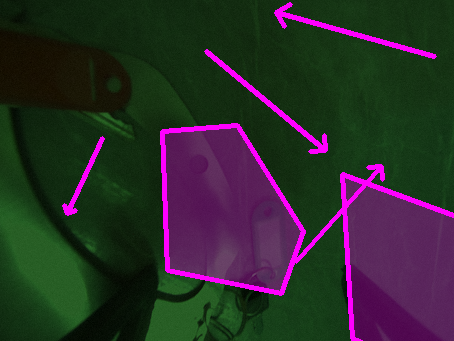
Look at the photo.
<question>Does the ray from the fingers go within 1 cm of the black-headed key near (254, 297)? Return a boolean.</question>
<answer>false</answer>
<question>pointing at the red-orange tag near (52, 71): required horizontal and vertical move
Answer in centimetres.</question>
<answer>7.0 cm left / 8.6 cm up</answer>
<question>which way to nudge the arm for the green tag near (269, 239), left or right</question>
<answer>right</answer>
